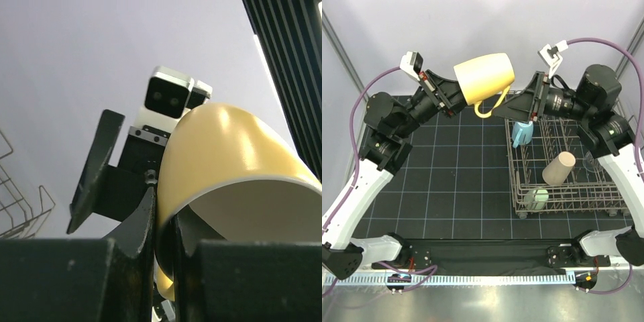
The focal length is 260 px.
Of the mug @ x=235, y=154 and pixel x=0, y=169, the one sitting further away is pixel x=0, y=169.
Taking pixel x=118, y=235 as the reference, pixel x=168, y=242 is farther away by 31 millimetres.
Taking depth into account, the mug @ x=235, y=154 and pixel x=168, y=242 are 49 millimetres apart.
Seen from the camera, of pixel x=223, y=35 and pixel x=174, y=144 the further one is pixel x=223, y=35.
